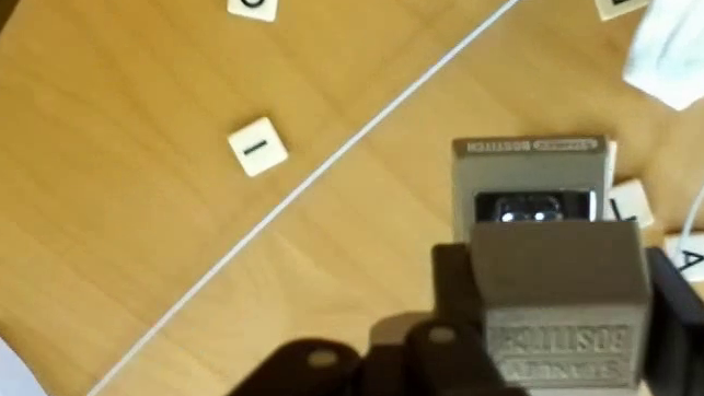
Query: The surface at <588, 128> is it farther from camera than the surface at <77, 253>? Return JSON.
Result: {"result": false}
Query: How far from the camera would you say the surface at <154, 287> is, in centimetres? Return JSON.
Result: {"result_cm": 36.3}
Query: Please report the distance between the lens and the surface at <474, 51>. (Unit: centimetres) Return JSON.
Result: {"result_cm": 30.6}
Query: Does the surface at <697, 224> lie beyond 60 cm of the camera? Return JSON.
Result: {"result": false}
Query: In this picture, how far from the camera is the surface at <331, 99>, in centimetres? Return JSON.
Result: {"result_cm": 32.3}
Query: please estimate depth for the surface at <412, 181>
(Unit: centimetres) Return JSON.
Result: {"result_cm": 32.4}
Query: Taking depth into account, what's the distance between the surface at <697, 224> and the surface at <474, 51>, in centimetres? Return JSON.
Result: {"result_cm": 10.9}
